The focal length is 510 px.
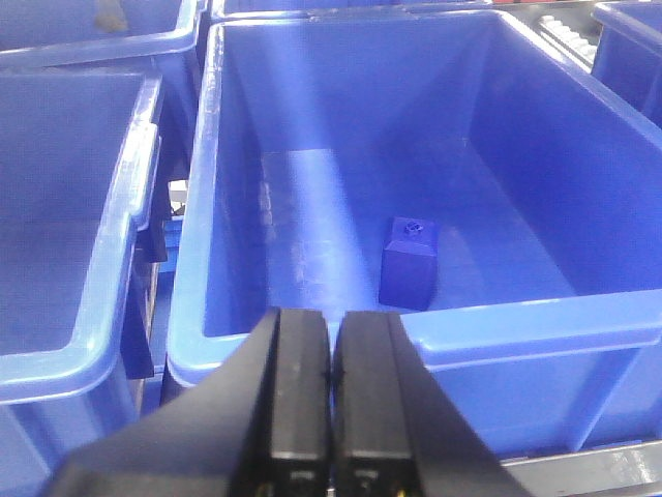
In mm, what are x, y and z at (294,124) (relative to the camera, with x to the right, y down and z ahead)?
(-35, -131, 661)

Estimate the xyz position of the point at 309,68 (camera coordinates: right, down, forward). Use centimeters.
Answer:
(-1.4, -19.0, 62.0)

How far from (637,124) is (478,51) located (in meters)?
0.271

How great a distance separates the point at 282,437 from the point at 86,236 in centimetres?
53.4

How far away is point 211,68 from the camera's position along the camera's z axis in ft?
1.609

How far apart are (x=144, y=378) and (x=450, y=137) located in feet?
1.666

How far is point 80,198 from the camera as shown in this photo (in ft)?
1.822

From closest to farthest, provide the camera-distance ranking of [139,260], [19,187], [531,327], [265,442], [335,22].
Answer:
1. [265,442]
2. [531,327]
3. [139,260]
4. [19,187]
5. [335,22]

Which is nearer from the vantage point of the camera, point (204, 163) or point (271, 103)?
point (204, 163)

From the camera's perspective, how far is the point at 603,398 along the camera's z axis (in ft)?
1.021

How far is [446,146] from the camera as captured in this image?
0.688 m

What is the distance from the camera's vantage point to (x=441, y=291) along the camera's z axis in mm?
483

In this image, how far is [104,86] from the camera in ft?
1.615

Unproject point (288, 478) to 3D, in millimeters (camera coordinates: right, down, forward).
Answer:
(-5, 38, 78)

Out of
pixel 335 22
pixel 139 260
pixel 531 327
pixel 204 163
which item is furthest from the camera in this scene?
pixel 335 22

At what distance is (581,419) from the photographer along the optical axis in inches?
13.06

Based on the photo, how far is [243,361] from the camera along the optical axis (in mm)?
93

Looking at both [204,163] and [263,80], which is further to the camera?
[263,80]

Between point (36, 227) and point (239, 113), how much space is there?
0.255 meters

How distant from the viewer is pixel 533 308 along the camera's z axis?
10.03 inches

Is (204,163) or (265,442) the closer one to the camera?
(265,442)

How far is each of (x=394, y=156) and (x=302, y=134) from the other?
124 millimetres

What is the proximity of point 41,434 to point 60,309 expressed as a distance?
24.0cm
